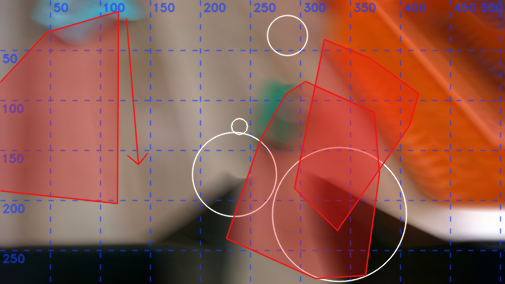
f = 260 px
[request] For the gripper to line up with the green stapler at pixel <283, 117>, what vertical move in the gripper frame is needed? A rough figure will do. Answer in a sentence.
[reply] In the end effector's frame, the green stapler at pixel <283, 117>'s up/down displacement from the approach line is 2 centimeters up.
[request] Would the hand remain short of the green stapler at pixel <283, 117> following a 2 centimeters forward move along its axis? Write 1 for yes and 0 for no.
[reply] 1
